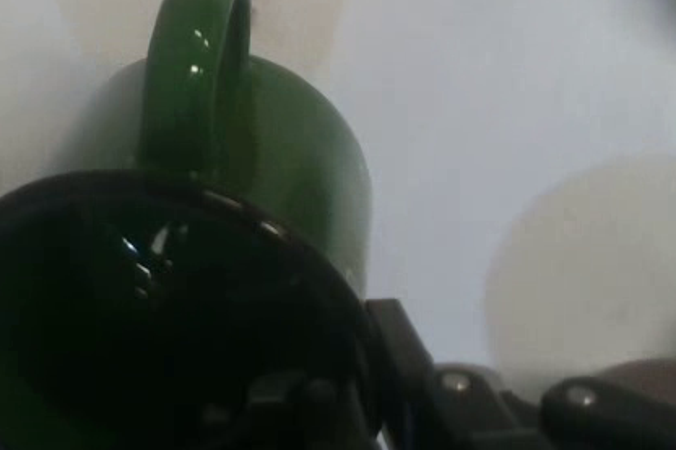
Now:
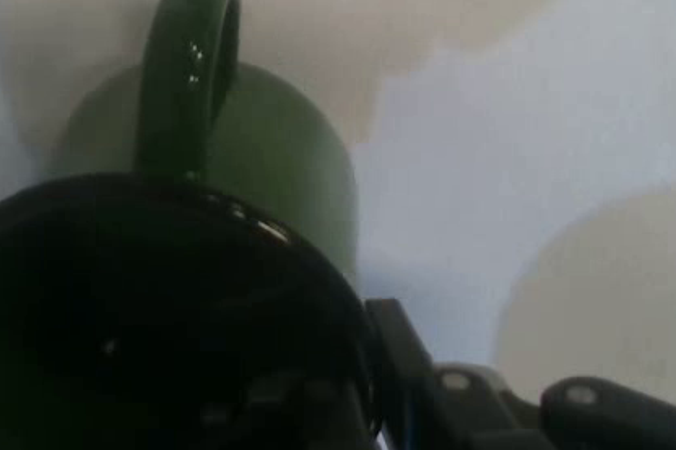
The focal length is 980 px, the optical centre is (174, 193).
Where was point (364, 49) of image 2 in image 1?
[377, 67]
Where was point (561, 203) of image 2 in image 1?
[537, 188]
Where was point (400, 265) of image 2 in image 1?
[410, 241]
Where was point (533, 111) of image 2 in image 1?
[512, 113]
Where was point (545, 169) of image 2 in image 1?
[523, 160]
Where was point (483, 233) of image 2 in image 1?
[476, 213]
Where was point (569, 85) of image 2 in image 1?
[539, 92]
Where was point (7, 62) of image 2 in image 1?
[96, 83]
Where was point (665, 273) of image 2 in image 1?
[625, 244]
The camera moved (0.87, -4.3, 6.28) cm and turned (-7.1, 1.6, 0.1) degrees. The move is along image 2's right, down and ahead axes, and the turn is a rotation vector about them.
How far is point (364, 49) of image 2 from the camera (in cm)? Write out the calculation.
In image 1: (377, 67)
Lens distortion: small
With the camera's turn undone = (377, 67) rotated by (7.1, -1.6, -0.1) degrees = (353, -58)
Parallax in y = -58 - 49 = -107 px
Pixels from centre = -58 - 193 = -251 px
Depth = (focal length * move down - pixels from centre * move ahead) / parallax = (980 * (-4.3) - (-251) * 6.28) / (-107) = (-4214 - (-1576.28)) / (-107) = -2637.72 / (-107) = 24.7 cm
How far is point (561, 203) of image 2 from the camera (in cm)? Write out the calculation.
In image 1: (537, 188)
Lens distortion: small
With the camera's turn undone = (537, 188) rotated by (7.1, -1.6, -0.1) degrees = (509, 66)
Parallax in y = 66 - 203 = -137 px
Pixels from centre = 66 - 193 = -127 px
Depth = (focal length * move down - pixels from centre * move ahead) / parallax = (980 * (-4.3) - (-127) * 6.28) / (-137) = (-4214 - (-797.56)) / (-137) = -3416.44 / (-137) = 24.9 cm
